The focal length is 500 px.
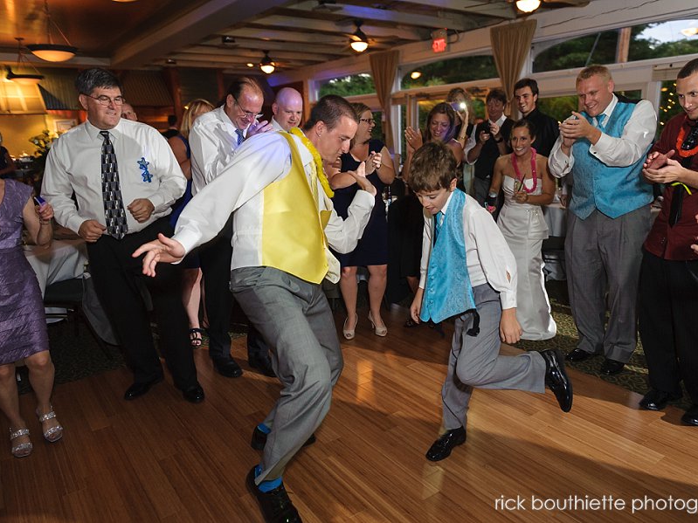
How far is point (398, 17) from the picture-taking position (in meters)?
7.41

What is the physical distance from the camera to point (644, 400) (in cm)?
263

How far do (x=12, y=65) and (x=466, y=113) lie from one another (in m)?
11.0

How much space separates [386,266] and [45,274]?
2393mm

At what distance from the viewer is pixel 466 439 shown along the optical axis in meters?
2.44

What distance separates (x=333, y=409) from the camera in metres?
2.76

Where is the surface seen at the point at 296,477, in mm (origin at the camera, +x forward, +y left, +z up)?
(2226, 231, -956)

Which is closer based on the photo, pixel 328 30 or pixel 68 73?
pixel 328 30

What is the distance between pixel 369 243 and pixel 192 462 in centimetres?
185

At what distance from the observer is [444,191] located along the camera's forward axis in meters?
2.13

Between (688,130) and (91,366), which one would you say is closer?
(688,130)

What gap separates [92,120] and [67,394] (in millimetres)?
1664

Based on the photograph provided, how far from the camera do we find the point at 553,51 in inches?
281

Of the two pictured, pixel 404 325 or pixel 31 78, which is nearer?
pixel 404 325

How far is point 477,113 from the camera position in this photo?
8.55 metres

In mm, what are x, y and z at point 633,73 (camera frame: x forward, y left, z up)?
(6029, -3498, 2306)

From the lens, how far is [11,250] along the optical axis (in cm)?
241

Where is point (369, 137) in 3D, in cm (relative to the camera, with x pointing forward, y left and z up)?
(348, -15, 86)

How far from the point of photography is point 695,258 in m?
2.33

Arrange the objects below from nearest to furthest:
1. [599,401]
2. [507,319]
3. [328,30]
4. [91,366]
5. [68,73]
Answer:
1. [507,319]
2. [599,401]
3. [91,366]
4. [328,30]
5. [68,73]

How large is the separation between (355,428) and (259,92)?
6.74 feet

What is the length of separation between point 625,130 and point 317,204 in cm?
188

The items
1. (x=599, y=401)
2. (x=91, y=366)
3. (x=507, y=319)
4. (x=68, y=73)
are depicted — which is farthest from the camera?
(x=68, y=73)
